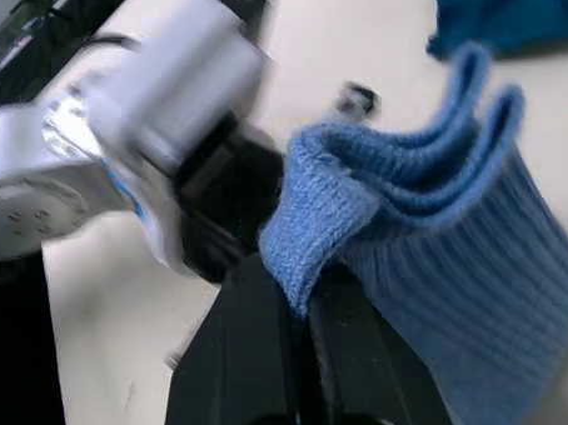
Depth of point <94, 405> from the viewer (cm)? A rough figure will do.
24 centimeters
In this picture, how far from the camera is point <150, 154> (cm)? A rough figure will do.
12 centimeters
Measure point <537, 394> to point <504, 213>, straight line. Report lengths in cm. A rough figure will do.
6 centimeters
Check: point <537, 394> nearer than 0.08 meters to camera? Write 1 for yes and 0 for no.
0
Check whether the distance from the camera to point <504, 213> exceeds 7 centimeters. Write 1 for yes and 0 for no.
1
